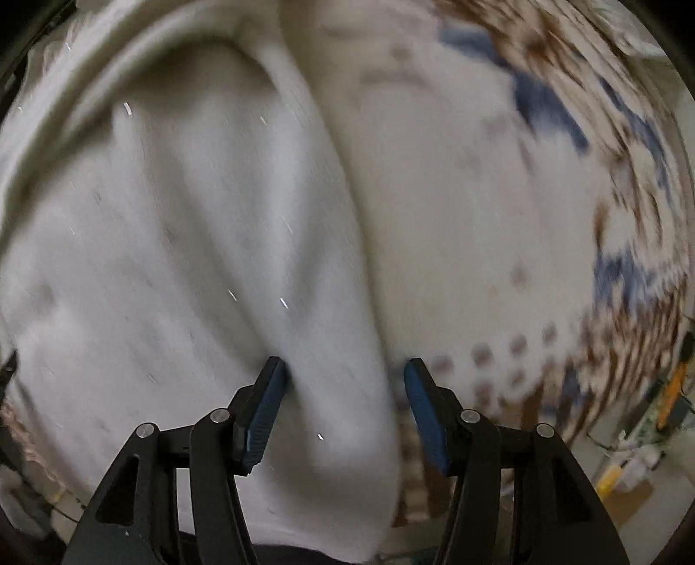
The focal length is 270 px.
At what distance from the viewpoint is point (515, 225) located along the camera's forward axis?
4.22 inches

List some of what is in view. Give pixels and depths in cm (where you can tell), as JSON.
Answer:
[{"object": "white garment", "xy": [196, 244], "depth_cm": 10.2}, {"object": "patterned blanket", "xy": [500, 217], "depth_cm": 10.7}, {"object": "light floor", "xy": [667, 494]}]

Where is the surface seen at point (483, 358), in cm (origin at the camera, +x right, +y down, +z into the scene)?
(6.7, 3.2, 11.6)

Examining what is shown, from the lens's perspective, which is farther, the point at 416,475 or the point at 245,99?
the point at 416,475

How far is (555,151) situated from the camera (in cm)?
10.1

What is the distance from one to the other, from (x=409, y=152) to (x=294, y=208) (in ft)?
0.18

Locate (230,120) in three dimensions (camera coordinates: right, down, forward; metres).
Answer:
(-0.050, -0.076, 0.093)

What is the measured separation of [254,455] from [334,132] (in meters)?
0.12

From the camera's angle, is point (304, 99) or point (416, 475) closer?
point (304, 99)

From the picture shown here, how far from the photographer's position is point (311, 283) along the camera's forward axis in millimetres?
104

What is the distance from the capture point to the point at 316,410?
113 mm

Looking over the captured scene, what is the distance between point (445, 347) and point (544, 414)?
0.10m

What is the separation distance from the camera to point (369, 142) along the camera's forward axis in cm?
10.0

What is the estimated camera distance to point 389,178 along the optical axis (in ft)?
0.34

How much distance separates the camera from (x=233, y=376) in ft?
0.36

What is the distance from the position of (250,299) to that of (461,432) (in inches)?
3.64

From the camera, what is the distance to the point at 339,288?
0.10m
